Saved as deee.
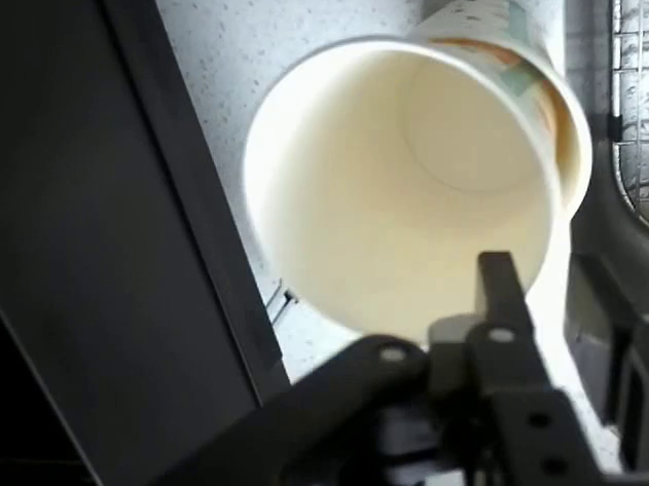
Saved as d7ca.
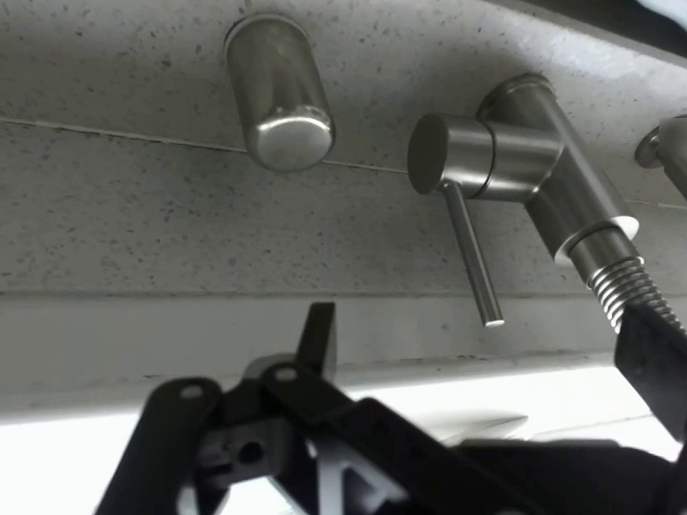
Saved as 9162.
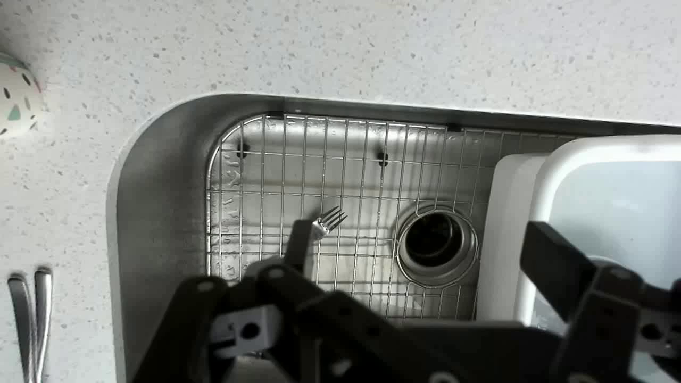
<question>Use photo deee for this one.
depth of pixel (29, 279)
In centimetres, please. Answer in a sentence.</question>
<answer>The camera is separated from pixel (29, 279) by 24.2 centimeters.</answer>
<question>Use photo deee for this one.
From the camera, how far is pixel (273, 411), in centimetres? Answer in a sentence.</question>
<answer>The distance between the lens and pixel (273, 411) is 10.8 centimeters.</answer>
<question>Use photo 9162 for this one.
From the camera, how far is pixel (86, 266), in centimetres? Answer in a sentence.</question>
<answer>In camera coordinates, pixel (86, 266) has a depth of 30.3 centimeters.</answer>
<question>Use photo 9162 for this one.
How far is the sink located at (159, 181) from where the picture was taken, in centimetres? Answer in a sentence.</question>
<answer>Relative to the camera, the sink located at (159, 181) sits at a depth of 38.7 centimeters.</answer>
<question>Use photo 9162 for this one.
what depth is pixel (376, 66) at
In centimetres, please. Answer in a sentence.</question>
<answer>Relative to the camera, pixel (376, 66) sits at a depth of 28.9 centimeters.</answer>
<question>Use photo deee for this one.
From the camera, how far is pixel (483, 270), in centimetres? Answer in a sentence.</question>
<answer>Pixel (483, 270) has a depth from the camera of 15.5 centimeters.</answer>
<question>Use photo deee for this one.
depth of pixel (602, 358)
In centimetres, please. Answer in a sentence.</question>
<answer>The estimated depth of pixel (602, 358) from the camera is 14.4 centimeters.</answer>
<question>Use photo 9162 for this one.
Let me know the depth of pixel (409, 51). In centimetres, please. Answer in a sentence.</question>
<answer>Judging by eye, pixel (409, 51) is 28.9 centimeters from the camera.</answer>
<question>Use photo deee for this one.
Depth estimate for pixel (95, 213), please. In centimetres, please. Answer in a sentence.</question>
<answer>Pixel (95, 213) sits 27.4 centimeters from the camera.</answer>
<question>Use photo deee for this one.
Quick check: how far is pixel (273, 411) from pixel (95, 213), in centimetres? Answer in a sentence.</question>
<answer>As the crow flies, pixel (273, 411) to pixel (95, 213) is 18.4 centimeters.</answer>
